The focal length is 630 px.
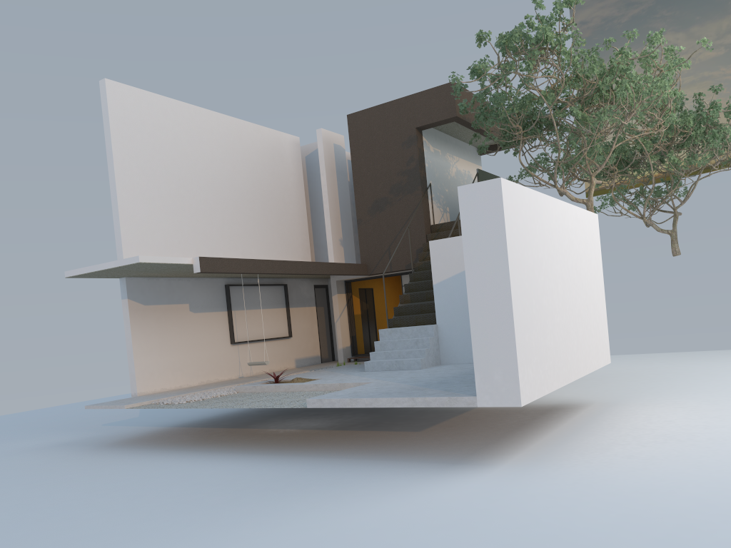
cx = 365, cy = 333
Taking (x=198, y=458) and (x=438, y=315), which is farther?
(x=438, y=315)

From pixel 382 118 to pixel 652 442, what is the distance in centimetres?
972

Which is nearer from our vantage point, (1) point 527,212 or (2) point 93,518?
(2) point 93,518

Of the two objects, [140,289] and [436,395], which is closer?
[436,395]

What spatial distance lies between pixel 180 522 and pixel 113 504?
130 centimetres

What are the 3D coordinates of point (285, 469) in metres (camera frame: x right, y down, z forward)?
(-0.95, 1.62, 7.49)

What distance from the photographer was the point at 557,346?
765 cm

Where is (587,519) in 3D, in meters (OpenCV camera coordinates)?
(1.70, 1.42, 4.81)

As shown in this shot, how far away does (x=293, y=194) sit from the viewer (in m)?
15.7

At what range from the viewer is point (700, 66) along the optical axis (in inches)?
817

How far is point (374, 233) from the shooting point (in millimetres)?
14498

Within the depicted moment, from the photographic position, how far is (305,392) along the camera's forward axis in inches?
392

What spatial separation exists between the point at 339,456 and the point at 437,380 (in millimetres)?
1772

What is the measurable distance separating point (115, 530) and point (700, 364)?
12758 mm

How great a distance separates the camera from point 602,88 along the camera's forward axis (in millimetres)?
11362

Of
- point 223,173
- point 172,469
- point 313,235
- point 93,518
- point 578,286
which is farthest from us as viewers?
point 313,235

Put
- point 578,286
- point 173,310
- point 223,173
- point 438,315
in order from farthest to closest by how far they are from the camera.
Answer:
point 223,173 > point 173,310 > point 438,315 > point 578,286

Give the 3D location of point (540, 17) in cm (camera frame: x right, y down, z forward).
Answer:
(274, -497, 990)

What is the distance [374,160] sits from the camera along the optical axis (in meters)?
14.4

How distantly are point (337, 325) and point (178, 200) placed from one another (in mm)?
4928

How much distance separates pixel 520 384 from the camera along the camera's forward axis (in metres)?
6.50

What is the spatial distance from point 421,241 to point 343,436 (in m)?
5.95

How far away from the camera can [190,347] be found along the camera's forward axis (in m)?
12.6
